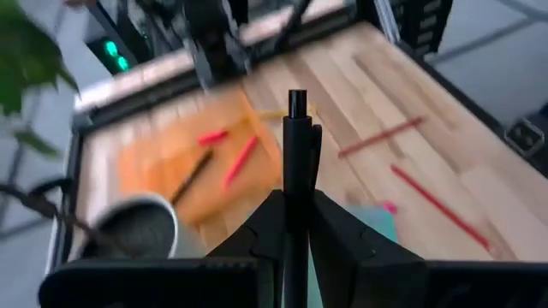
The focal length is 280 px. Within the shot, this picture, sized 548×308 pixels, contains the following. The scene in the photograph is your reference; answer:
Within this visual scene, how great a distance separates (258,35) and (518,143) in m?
0.538

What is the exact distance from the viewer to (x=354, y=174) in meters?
0.442

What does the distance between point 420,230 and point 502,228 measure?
0.098 metres

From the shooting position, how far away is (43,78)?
0.162m

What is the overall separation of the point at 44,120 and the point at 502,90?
314.0cm

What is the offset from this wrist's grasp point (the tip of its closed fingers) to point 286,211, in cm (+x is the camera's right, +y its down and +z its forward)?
(-0.7, 0.0, -1.6)

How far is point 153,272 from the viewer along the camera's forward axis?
0.113 ft

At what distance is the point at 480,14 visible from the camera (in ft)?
5.865

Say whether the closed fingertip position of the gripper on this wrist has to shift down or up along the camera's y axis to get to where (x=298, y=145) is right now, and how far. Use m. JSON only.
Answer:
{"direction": "up", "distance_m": 0.023}

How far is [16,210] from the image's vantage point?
70.91 inches

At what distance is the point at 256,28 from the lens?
2.175 ft

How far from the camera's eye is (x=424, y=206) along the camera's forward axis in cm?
39.2

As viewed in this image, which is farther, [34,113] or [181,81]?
[34,113]

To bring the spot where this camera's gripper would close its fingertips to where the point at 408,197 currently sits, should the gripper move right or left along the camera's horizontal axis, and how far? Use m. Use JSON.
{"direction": "right", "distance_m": 0.183}

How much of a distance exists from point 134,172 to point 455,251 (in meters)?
0.549

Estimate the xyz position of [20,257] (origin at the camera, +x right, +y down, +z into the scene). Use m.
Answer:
(-1.471, 0.583, 1.586)

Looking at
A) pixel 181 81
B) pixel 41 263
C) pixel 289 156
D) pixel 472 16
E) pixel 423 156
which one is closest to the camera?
pixel 289 156

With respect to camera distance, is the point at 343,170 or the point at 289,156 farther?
the point at 343,170

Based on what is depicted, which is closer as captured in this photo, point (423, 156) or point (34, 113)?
point (423, 156)

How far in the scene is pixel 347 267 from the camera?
6.4cm

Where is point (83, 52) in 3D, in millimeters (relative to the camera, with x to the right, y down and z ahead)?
(-1849, -998, 2637)

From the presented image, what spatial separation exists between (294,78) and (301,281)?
21.20 inches

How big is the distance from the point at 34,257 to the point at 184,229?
1.836 meters

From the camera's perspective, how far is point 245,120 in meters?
0.557

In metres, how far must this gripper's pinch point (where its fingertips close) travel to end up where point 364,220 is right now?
0.321

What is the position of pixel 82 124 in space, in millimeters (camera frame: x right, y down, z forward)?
(-445, -73, 633)

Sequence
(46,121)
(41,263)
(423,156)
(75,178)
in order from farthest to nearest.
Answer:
(46,121), (41,263), (75,178), (423,156)
